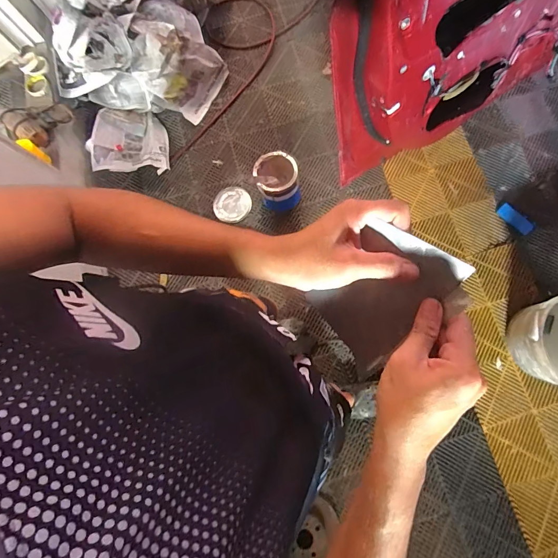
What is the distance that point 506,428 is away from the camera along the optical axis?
3.939ft

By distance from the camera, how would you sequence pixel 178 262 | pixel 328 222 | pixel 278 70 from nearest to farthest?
pixel 328 222 < pixel 178 262 < pixel 278 70

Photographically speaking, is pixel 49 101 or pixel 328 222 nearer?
pixel 328 222

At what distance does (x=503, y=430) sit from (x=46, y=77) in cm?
203.7

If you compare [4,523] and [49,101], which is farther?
[49,101]

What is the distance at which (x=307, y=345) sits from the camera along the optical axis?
56.1 centimetres

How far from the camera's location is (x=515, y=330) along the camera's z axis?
1.272 m

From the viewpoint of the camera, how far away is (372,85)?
2.236 ft

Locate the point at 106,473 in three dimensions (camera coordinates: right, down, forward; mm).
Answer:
(-91, 104, 227)

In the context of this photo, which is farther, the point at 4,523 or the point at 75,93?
the point at 75,93

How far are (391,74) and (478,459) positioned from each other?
4.075 ft

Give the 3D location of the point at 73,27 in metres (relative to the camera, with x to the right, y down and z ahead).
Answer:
(-0.644, -0.813, 1.174)

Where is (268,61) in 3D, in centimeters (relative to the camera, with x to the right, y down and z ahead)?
(-3.5, -95.9, 151.9)

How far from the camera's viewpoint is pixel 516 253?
128.3 centimetres

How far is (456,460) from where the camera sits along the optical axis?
49.59 inches

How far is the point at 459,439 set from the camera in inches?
49.98

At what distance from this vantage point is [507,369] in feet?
4.107

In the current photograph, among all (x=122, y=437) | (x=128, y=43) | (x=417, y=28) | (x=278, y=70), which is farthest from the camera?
(x=278, y=70)

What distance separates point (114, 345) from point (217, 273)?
0.124m

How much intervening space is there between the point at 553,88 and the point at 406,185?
2.417 ft

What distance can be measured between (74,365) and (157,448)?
7.4 centimetres

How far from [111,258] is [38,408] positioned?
22.1cm

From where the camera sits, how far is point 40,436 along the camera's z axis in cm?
21.2
